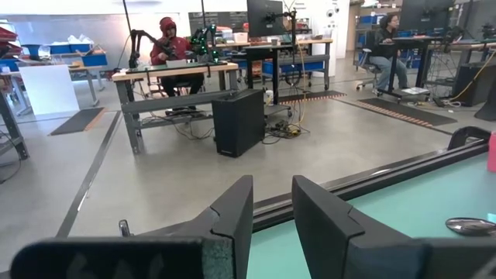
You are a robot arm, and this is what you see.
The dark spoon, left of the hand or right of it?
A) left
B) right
B)
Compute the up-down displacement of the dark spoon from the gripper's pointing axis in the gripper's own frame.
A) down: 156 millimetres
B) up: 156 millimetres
A)
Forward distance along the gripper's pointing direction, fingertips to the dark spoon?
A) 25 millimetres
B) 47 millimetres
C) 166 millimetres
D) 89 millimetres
C)
